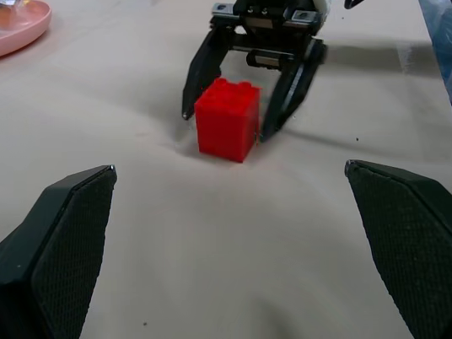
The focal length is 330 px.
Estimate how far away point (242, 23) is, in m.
0.220
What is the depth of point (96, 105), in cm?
27.2
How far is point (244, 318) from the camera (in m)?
0.136
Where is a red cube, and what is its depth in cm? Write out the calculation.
Pixel: (228, 108)
Edge pixels: (220, 156), (231, 84)
Size in the image = √((231 - 220)² + (156 - 84)²) = 73 px
Real size ≈ 4.6 cm
Distance from the camera = focal length · real size / size in the image = 330 · 4.6 / 73 = 20.8 cm
